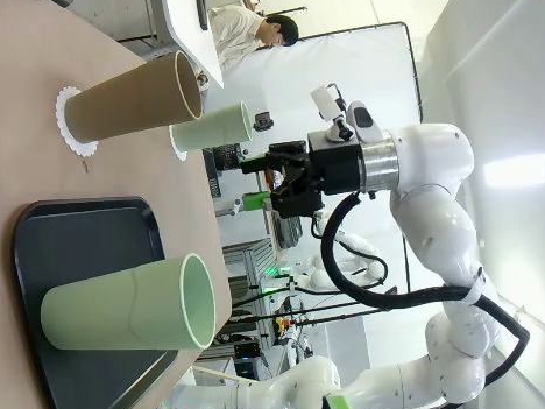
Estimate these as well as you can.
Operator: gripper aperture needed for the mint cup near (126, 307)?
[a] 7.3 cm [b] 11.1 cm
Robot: [a] 7.3 cm
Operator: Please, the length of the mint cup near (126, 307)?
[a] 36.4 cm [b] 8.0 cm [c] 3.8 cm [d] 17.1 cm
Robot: [d] 17.1 cm
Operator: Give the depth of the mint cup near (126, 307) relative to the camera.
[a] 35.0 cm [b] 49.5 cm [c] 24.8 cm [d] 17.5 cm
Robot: [a] 35.0 cm
